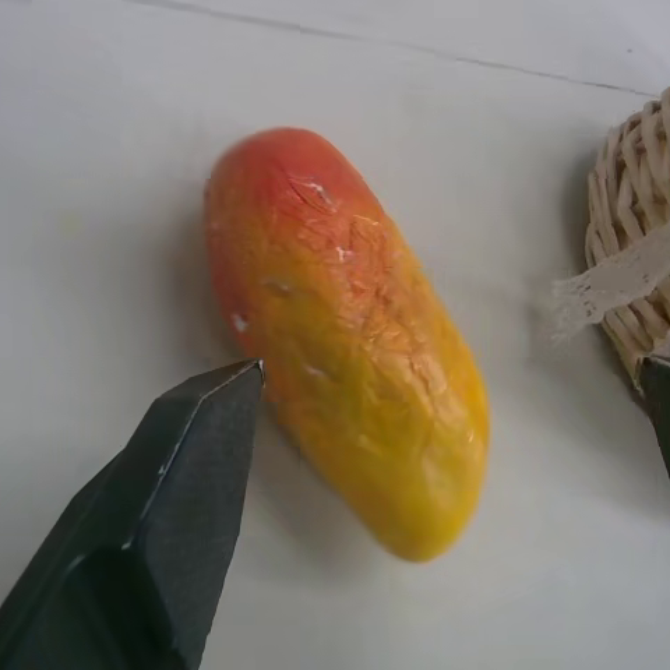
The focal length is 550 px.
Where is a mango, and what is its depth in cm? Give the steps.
Position in the image: (325, 296)
Opposite edges: (235, 146), (459, 533)
Span in the image = sqrt((459 - 235)^2 + (533 - 146)^2) = 447 px
True span: about 10.6 cm
Distance = focal length * true span / span in the image = 550 * 10.6 / 447 = 13.0 cm
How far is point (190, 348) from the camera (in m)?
0.136
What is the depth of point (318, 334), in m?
0.119
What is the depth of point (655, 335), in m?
0.203
